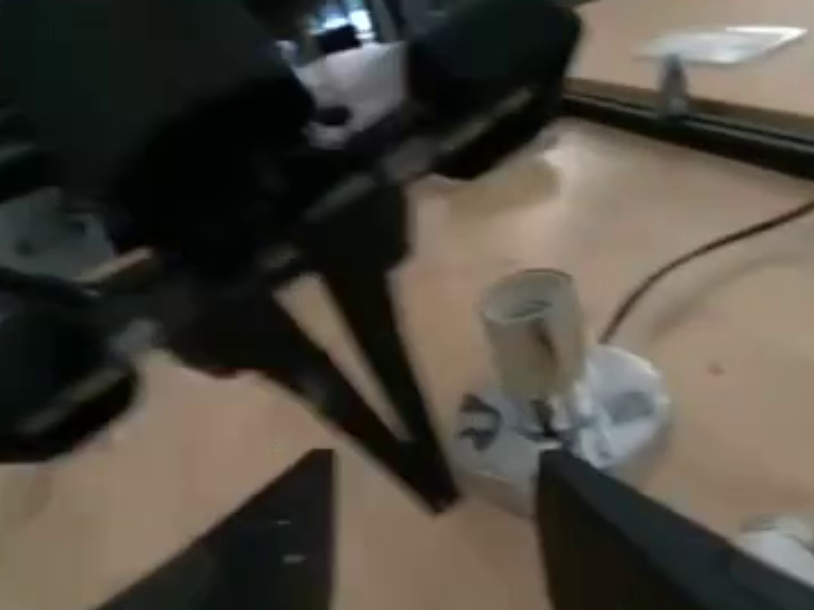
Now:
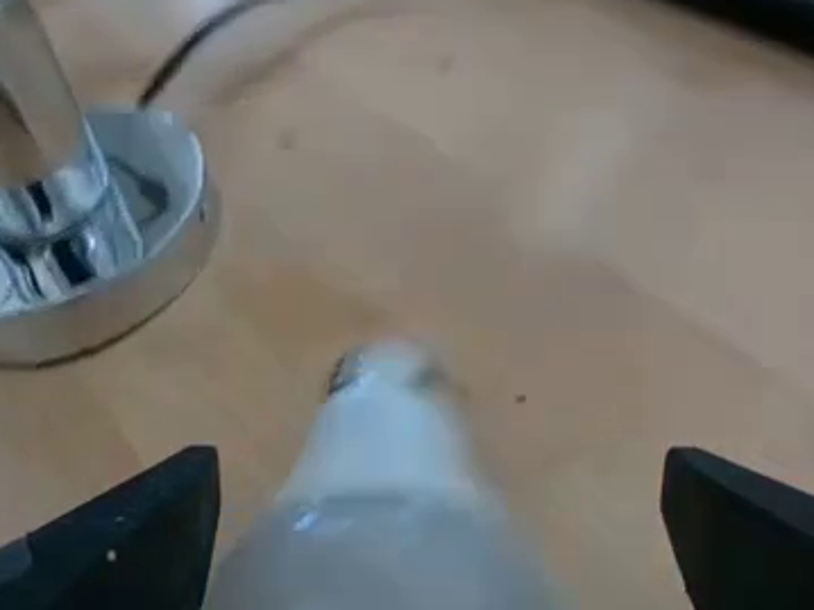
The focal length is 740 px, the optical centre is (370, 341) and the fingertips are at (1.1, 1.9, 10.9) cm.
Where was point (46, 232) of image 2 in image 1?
[555, 428]
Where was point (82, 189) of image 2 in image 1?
[584, 401]
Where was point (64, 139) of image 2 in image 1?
[575, 369]
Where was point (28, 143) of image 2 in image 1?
[557, 375]
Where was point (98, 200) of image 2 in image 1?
[592, 409]
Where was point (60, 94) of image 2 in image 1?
[578, 344]
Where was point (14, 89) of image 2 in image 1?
[560, 345]
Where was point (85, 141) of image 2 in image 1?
[585, 368]
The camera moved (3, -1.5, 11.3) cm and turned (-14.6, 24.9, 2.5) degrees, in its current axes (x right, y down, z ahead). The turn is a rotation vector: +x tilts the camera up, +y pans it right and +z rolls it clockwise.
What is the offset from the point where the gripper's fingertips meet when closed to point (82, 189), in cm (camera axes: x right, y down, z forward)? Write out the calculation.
Match in image 1: (584, 401)
Lens distortion: small
With the camera's turn undone = (584, 401) rotated by (14.6, -24.9, -2.5) degrees = (253, 207)
Parallax in x = 253 - 82 = 171 px
Pixels from centre = 253 - 370 = -117 px
Depth = (focal length · move right - pixels from centre · move ahead) / parallax = (740 · 3 - (-117) · 11.3) / 171 = (2220 - (-1322.1)) / 171 = 3542.1 / 171 = 20.7 cm
Right of the camera = (x - centre x) · depth / focal length = (82 - 370) · 20.7 / 740 = -8.1 cm
Down from the camera = (y - centre y) · depth / focal length = (189 - 341) · 20.7 / 740 = -4.3 cm
From the fingertips = (right, down, depth) - fingertips = (-8.1, -4.3, 20.7) - (1.1, 1.9, 10.9) = (-9.2, -6.2, 9.8) cm
Between the fingers? no
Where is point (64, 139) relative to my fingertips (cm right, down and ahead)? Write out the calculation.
Match in image 1: (575, 369)
Lens distortion: small
With the camera's turn undone = (575, 369) rotated by (14.6, -24.9, -2.5) degrees = (243, 175)
Parallax in x = 243 - 64 = 179 px
Pixels from centre = 243 - 370 = -127 px
Depth = (focal length · move right - pixels from centre · move ahead) / parallax = (740 · 3 - (-127) · 11.3) / 179 = (2220 - (-1435.1)) / 179 = 3655.1 / 179 = 20.4 cm
Right of the camera = (x - centre x) · depth / focal length = (64 - 370) · 20.4 / 740 = -8.4 cm
Down from the camera = (y - centre y) · depth / focal length = (139 - 341) · 20.4 / 740 = -5.6 cm
From the fingertips = (right, down, depth) - fingertips = (-8.4, -5.6, 20.4) - (1.1, 1.9, 10.9) = (-9.5, -7.5, 9.5) cm
Between the fingers? no
